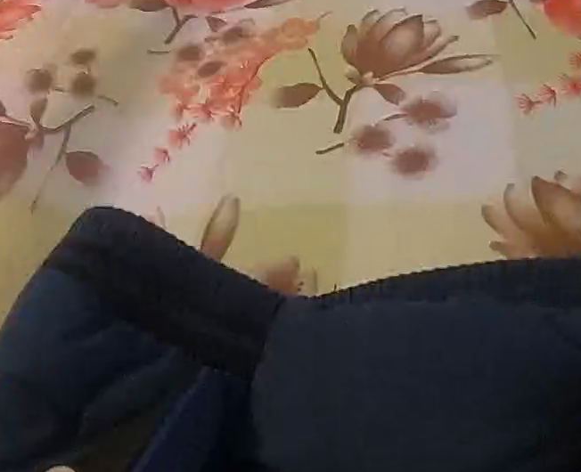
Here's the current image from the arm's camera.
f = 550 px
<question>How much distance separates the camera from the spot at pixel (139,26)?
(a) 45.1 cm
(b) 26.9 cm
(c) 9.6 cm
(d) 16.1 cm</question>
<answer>b</answer>
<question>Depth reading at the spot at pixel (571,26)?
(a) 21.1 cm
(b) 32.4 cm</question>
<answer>a</answer>
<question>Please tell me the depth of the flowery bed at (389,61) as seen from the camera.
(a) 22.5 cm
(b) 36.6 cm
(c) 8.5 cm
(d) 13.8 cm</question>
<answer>a</answer>
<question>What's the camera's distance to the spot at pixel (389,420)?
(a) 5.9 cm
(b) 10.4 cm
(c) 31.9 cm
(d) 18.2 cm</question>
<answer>b</answer>
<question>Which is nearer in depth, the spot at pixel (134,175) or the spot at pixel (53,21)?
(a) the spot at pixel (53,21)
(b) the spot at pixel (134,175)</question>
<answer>b</answer>
